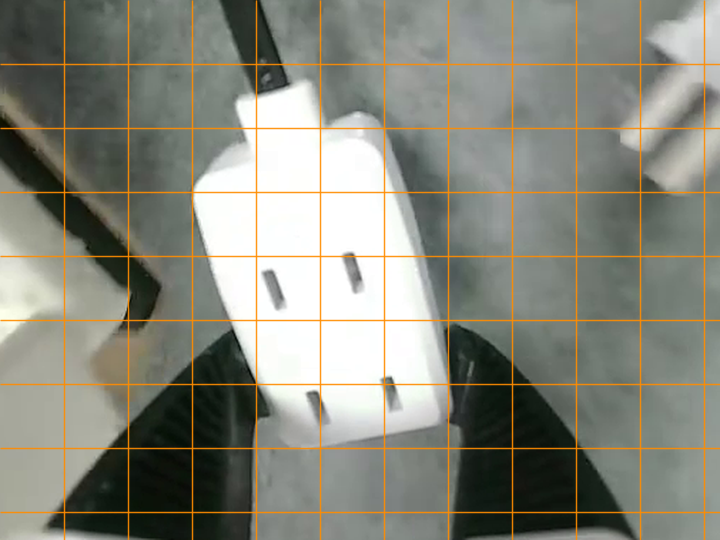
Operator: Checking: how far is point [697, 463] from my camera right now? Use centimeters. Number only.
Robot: 15.5
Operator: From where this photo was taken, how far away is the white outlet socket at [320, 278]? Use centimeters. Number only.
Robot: 10.0
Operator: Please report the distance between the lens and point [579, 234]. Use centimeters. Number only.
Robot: 12.8
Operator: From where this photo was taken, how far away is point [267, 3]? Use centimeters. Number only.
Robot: 11.6
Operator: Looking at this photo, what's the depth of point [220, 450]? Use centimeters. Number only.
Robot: 9.3
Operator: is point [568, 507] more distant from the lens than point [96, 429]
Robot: No.
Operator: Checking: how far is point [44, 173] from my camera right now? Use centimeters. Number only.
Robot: 14.6
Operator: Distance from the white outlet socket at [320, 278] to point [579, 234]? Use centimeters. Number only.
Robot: 5.8
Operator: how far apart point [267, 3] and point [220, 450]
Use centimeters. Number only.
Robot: 7.7
